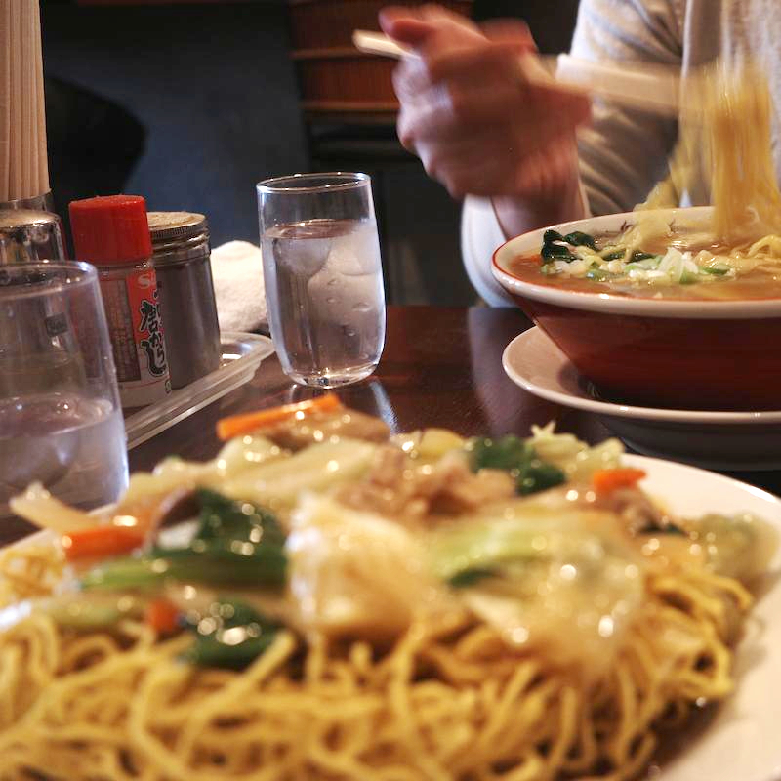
- Of the chopstick at (572,76) and the ramen bowl at (738,329), which lies nearer to the camera?
- the ramen bowl
- Of the surface at (526,78) and the surface at (565,301), which lies nearer to the camera?
- the surface at (565,301)
- Of the surface at (661,637) and the white saucer under bowl at (745,429), which lies nearer to the camera?
- the surface at (661,637)
- How far away does the surface at (722,160) sit from the point where this was shot (millimetres)?
- approx. 833 millimetres
